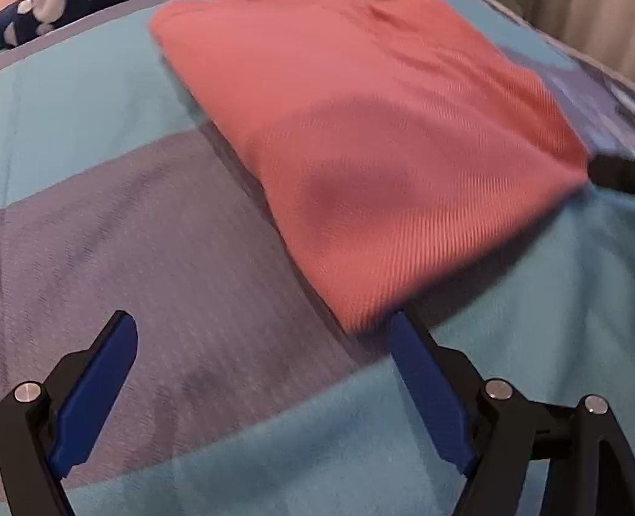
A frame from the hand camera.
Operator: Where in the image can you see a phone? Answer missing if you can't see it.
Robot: missing
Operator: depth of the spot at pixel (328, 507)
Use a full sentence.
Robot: The distance from the camera to the spot at pixel (328, 507) is 0.10 m.
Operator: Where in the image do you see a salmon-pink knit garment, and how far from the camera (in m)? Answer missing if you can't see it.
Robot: (370, 108), 0.15 m
